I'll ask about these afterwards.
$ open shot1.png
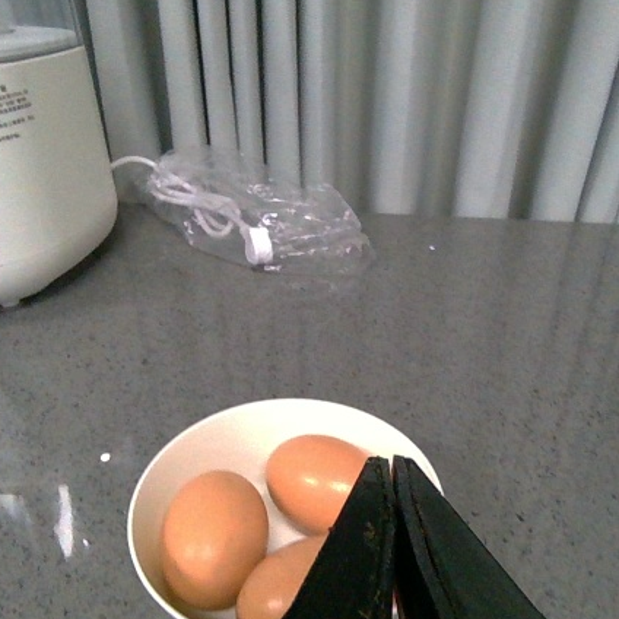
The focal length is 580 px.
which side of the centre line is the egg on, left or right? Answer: left
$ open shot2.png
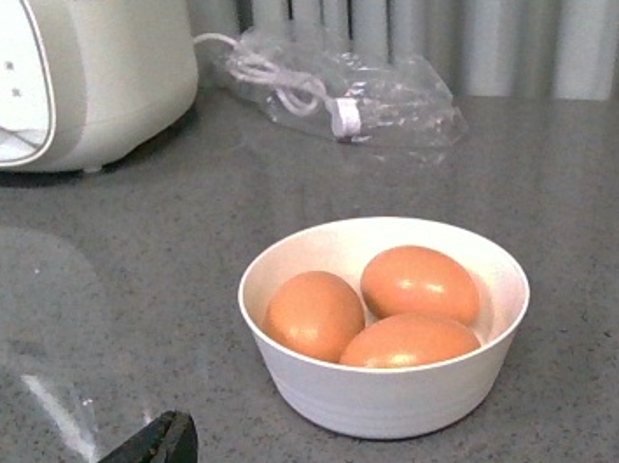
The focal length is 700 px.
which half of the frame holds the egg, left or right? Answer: right
